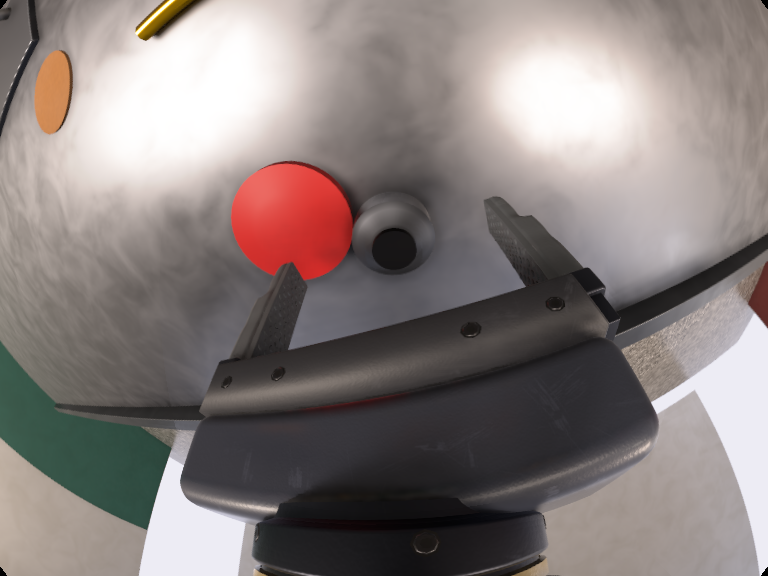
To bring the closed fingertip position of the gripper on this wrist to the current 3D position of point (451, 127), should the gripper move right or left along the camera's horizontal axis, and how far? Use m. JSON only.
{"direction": "right", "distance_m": 0.038}

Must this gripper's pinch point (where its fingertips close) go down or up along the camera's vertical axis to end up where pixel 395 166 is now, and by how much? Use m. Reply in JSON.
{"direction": "up", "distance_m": 0.051}

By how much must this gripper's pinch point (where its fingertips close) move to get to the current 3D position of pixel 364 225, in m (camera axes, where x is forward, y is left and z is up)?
(0.011, 0.014, 0.013)

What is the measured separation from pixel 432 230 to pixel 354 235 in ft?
0.156

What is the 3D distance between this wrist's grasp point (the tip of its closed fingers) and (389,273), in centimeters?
3.6

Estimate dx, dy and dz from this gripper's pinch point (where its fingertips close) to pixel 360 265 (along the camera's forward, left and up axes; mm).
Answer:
(54, 20, -7)

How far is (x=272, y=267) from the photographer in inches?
7.70

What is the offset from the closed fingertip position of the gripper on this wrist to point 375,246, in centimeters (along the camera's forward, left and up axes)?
(0.9, 0.7, 0.0)

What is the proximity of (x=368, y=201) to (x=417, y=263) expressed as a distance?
50 millimetres

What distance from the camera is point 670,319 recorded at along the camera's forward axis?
0.702 feet

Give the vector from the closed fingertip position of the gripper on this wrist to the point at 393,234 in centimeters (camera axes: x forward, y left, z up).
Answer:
(0.4, -0.3, 0.7)

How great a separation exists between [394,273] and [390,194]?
51mm

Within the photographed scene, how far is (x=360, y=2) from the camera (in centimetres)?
10.2

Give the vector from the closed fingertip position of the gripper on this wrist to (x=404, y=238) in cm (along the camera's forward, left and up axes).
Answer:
(0.6, -0.9, 0.5)

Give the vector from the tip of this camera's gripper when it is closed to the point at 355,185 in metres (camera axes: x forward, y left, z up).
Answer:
(0.018, 0.020, 0.041)

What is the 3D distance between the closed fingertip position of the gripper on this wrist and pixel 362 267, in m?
0.059

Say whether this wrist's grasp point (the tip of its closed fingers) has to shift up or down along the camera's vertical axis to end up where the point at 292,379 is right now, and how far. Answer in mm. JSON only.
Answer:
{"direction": "down", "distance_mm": 47}

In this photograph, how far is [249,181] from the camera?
0.518 feet

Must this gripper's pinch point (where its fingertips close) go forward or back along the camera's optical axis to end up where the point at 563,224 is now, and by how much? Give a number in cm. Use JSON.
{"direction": "forward", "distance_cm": 3.1}

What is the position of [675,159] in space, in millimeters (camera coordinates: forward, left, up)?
(138, -257, 113)
